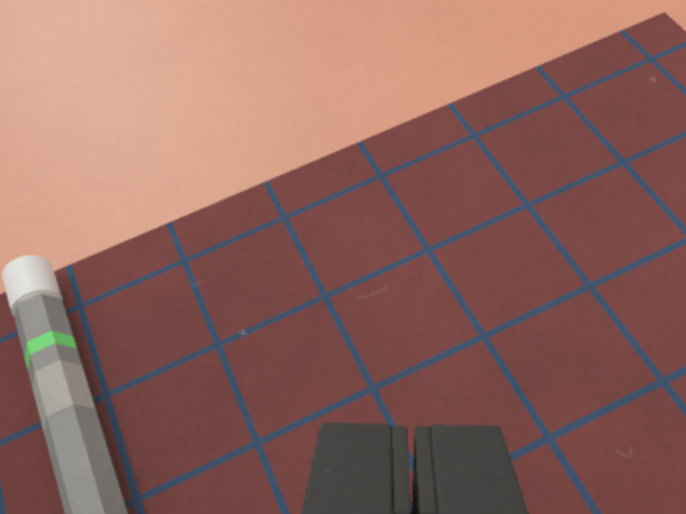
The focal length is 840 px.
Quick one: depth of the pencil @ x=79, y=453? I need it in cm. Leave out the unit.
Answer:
15.2
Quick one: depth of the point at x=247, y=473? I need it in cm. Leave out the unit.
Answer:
15.5
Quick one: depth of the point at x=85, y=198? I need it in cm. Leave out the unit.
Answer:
20.3
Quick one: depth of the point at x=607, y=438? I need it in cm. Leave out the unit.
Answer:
14.8
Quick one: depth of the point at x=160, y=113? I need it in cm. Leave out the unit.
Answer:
21.6
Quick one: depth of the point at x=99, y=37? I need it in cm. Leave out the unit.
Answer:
23.9
